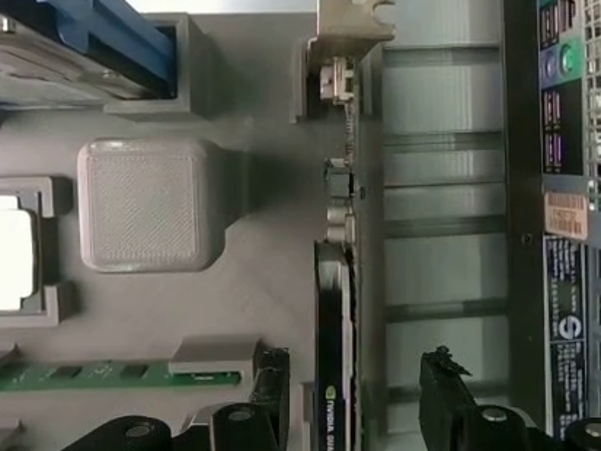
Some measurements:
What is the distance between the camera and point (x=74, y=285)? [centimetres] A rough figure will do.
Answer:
27 centimetres.
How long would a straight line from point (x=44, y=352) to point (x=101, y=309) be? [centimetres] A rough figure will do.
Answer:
3 centimetres.
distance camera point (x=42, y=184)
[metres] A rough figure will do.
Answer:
0.25 metres.
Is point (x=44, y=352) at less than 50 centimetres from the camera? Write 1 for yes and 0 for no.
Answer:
1
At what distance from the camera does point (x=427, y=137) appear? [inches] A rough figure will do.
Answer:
10 inches.
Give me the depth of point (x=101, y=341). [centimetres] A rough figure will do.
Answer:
27 centimetres.
